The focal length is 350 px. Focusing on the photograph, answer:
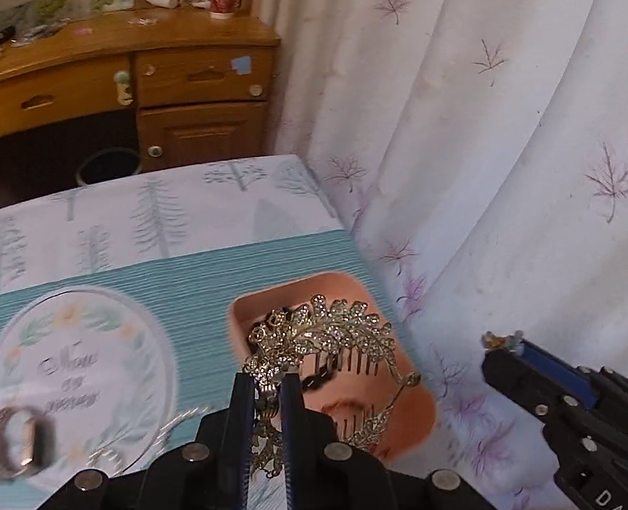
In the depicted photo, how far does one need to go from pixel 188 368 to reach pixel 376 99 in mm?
501

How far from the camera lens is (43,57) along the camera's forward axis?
536 mm

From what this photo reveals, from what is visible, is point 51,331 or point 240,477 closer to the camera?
point 240,477

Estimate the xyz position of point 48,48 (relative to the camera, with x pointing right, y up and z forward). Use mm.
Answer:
(-624, 542, 574)

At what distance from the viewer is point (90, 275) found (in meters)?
0.314

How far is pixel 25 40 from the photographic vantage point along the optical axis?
61.2cm

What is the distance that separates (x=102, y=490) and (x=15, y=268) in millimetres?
377

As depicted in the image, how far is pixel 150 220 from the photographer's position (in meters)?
0.378

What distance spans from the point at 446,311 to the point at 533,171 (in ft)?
0.693

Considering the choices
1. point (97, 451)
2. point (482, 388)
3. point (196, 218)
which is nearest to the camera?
point (97, 451)

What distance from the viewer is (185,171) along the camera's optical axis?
0.446 meters

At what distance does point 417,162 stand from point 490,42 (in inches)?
8.13

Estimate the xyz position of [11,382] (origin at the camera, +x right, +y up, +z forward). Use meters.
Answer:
(-0.277, -0.113, 0.218)

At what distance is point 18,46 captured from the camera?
0.590 m

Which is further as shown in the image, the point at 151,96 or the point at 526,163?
the point at 151,96

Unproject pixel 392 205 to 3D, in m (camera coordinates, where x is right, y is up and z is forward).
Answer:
(0.123, 0.077, 0.536)

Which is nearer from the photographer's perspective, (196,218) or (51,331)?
(51,331)

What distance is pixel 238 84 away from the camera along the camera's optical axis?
0.804m

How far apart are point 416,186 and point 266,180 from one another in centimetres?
21.7

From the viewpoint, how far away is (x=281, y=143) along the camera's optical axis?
868 mm

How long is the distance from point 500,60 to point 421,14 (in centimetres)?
16.6

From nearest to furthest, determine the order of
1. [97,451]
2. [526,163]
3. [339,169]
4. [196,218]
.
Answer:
[97,451]
[526,163]
[196,218]
[339,169]

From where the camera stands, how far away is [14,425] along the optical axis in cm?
19.6
